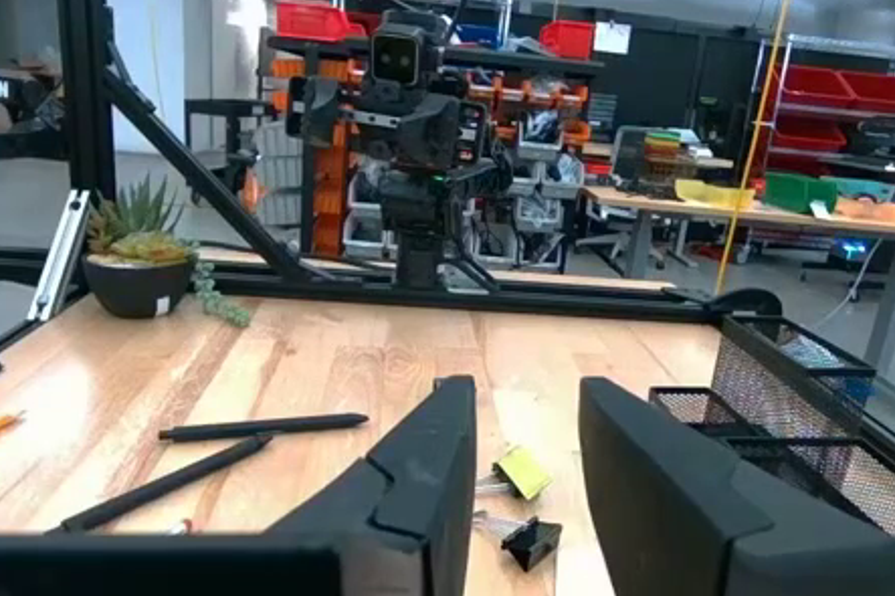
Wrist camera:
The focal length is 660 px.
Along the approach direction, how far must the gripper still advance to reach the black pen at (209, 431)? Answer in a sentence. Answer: The remaining forward travel before the fingers are even with the black pen at (209, 431) is 293 mm.
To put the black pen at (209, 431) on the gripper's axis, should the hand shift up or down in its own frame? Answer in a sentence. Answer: In the gripper frame, pointing straight at the black pen at (209, 431) requires the gripper to move down.
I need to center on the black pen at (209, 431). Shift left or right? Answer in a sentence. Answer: Relative to the end effector, the black pen at (209, 431) falls on the left.
